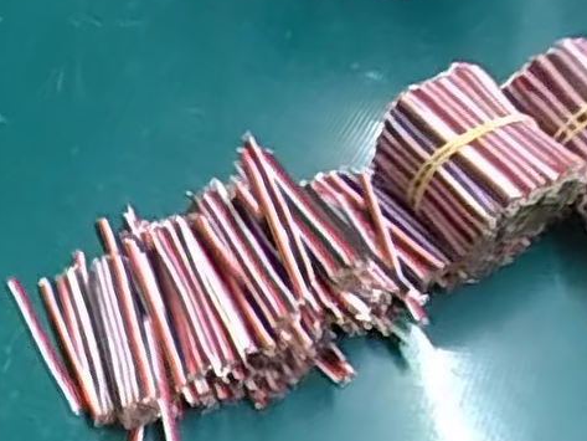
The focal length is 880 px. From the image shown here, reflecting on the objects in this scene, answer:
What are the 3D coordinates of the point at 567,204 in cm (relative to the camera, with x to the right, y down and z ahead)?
(7.8, -0.4, 25.3)

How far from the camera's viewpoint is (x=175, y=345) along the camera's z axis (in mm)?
219

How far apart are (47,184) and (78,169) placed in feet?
0.037

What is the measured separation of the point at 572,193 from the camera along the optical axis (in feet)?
0.819

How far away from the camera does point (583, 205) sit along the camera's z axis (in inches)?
10.11

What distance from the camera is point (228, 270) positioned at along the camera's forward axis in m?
0.227

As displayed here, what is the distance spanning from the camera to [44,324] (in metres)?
0.234

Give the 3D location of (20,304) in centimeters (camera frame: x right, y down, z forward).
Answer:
(-7.5, 2.3, 23.6)

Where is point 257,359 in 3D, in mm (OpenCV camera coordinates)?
(-9, 35, 219)

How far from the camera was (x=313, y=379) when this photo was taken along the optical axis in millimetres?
228

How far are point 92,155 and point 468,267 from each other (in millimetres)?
125

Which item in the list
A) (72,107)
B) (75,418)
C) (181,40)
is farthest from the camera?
(181,40)

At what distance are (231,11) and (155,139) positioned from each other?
0.276ft

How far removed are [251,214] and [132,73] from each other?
0.111 metres

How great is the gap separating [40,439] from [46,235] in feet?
0.226

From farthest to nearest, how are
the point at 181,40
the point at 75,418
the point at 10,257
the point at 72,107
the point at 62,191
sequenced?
the point at 181,40 > the point at 72,107 > the point at 62,191 > the point at 10,257 > the point at 75,418

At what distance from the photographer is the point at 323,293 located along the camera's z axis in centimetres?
21.5

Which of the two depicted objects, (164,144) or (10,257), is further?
(164,144)

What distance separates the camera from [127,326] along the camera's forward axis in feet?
0.739

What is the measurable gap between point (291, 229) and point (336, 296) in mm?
22

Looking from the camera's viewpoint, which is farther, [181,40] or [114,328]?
[181,40]

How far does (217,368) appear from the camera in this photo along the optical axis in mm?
210
